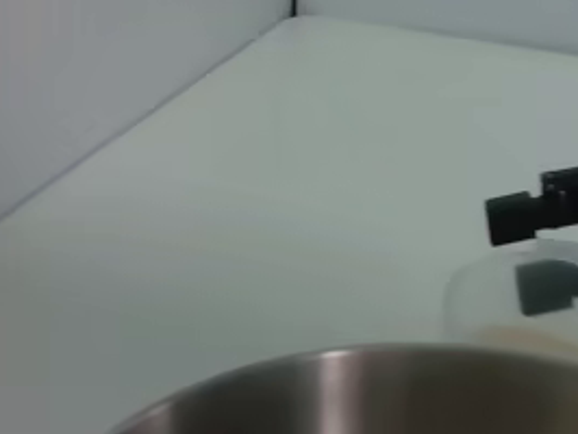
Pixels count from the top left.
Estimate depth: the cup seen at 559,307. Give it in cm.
approximately 47.8 cm

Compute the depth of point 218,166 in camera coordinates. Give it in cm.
approximately 69.0 cm

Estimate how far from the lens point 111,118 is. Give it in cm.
approximately 71.2 cm

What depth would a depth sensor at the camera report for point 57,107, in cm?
approximately 65.8 cm

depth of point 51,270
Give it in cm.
approximately 59.2 cm

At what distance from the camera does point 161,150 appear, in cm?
approximately 70.5 cm

